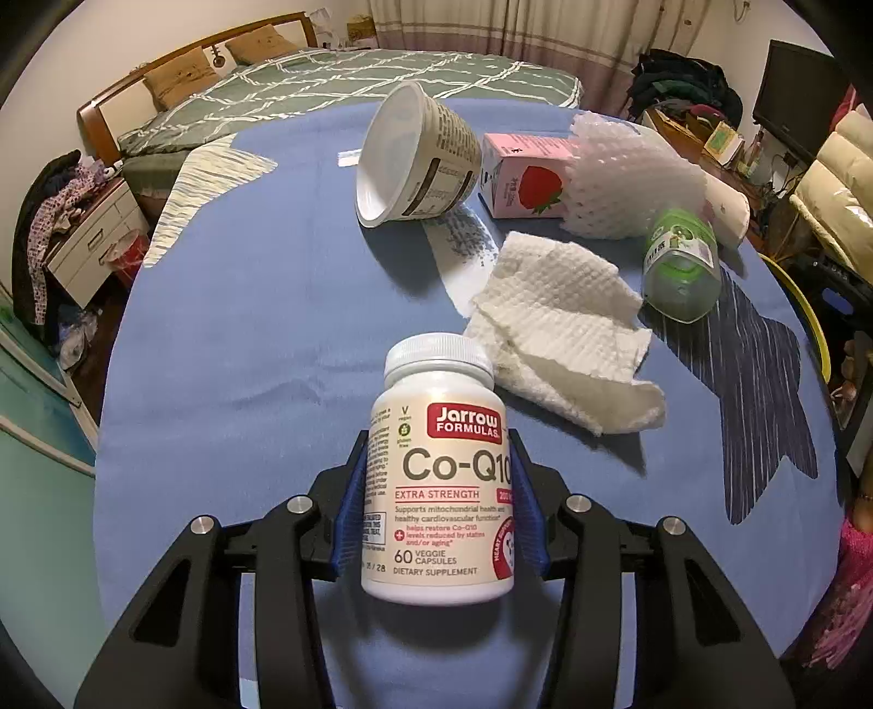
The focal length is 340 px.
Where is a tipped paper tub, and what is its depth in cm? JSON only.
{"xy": [417, 155], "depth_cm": 14.2}
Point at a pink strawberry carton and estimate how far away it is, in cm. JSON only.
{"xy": [518, 174], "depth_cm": 17.7}
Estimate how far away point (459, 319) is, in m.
0.168
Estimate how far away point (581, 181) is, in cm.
16.9
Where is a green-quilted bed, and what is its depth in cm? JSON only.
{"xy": [327, 87], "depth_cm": 101.1}
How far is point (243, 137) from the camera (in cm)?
25.7
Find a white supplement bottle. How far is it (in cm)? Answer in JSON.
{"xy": [439, 480], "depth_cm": 8.3}
